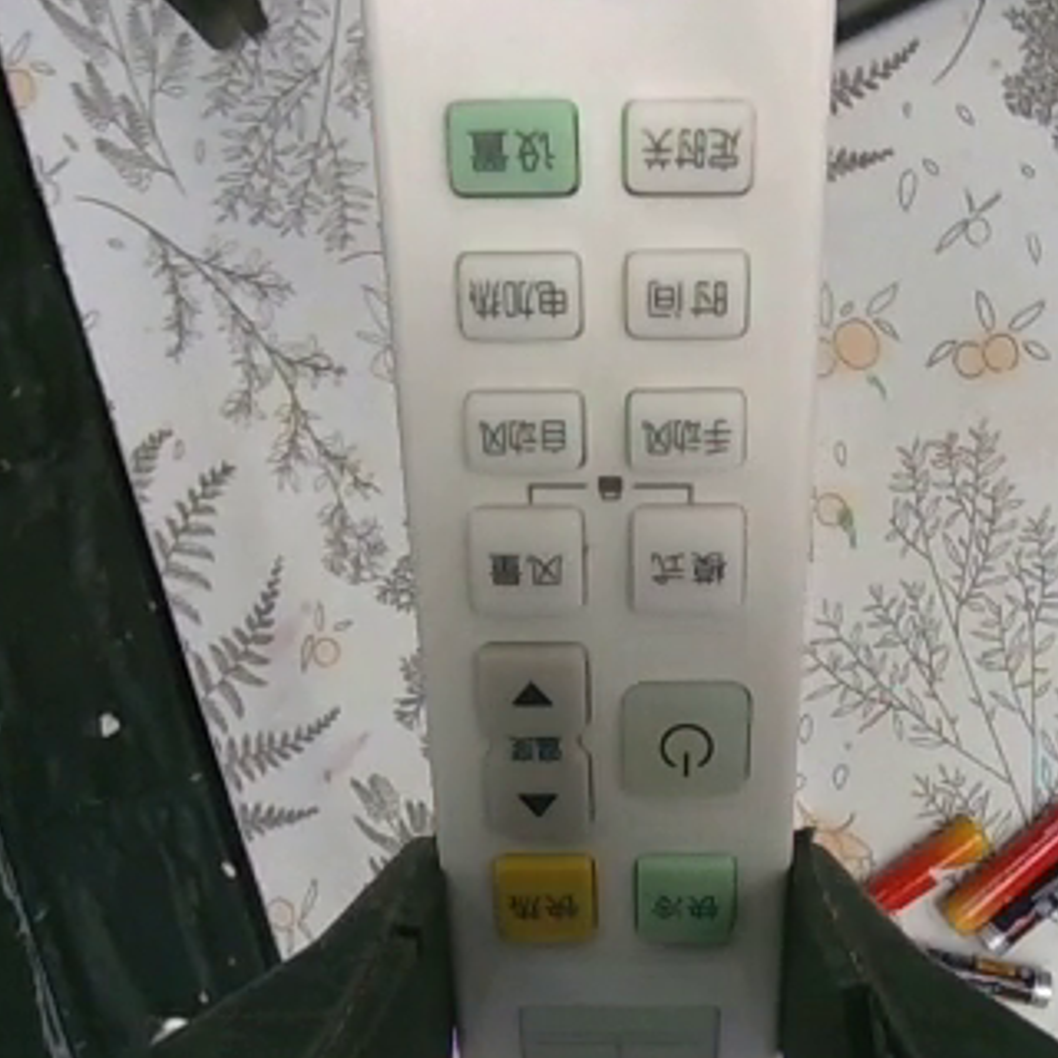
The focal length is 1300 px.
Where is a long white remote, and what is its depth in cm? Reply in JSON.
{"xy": [596, 71], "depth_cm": 9.7}
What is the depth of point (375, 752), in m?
0.35
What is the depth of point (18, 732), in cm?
36.2
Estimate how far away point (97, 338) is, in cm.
35.1
